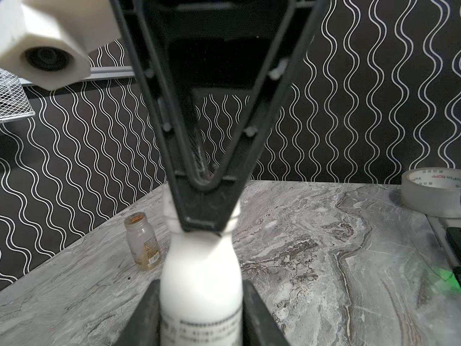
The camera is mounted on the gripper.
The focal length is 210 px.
[request] What is the maximum extent of the small amber bottle @ (142,241)? Measure in cm.
[reply] 10.2 cm.
[request] Out of the white pill bottle @ (201,286) and the small amber bottle @ (142,241), which is closer in?
[reply] The white pill bottle.
[request] Work out how far the small amber bottle @ (142,241) is from the tape roll @ (431,192). Measure in cm.
[reply] 49.9 cm.
